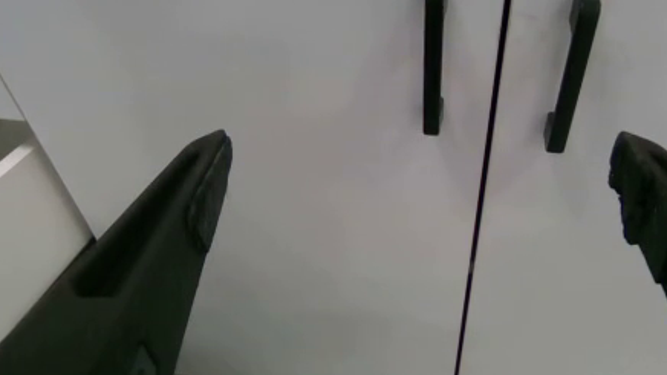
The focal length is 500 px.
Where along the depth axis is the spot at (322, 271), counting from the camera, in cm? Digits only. 52.1
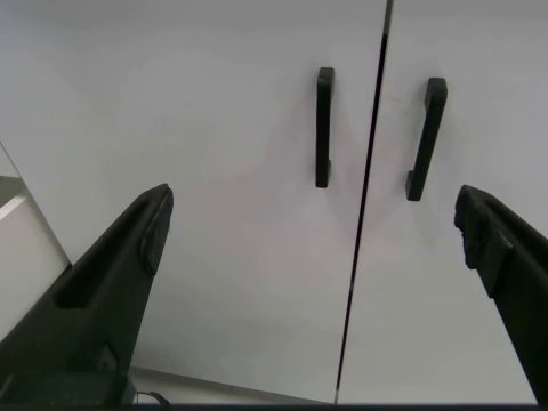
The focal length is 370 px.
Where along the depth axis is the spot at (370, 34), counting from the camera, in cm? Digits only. 27.0
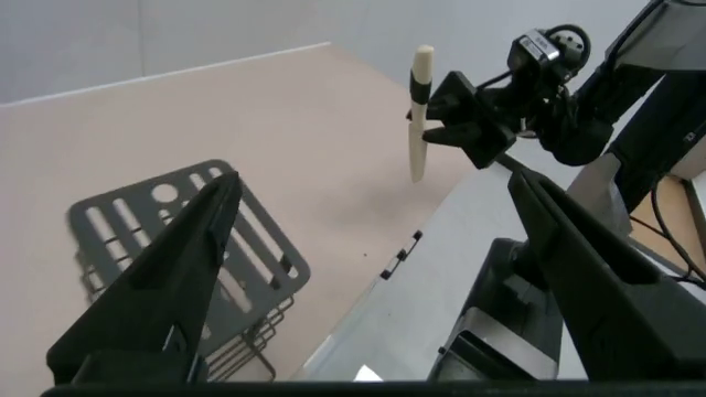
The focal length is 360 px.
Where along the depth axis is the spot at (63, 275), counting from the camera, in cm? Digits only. 41.6
